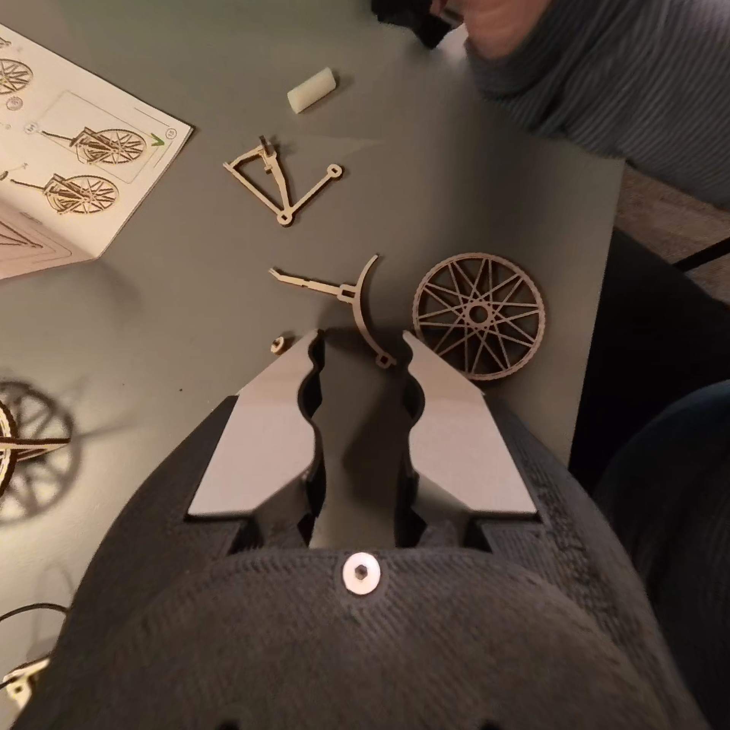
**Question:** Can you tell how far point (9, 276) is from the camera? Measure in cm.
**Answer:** 13.1 centimetres

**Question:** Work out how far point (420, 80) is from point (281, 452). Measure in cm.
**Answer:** 21.8 centimetres

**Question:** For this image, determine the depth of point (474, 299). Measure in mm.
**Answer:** 154 millimetres

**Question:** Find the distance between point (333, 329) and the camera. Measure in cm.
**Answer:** 15.5 centimetres

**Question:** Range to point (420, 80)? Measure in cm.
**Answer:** 17.7 centimetres

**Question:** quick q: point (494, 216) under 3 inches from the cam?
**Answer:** no

